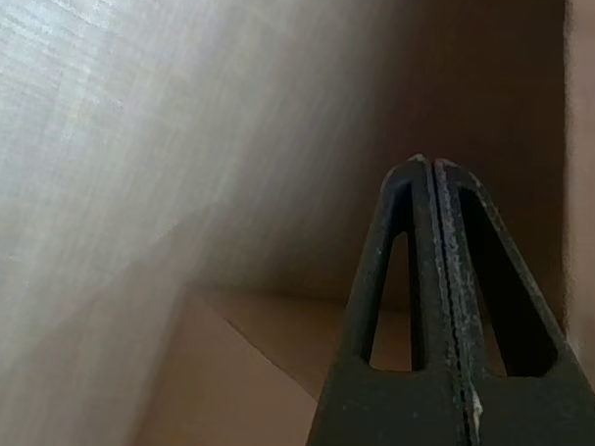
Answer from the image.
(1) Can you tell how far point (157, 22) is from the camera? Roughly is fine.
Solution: Close to 7 inches.
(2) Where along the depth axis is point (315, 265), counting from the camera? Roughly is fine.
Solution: The camera is 9 inches from point (315, 265).
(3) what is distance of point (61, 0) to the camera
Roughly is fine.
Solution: Somewhere near 6 inches.
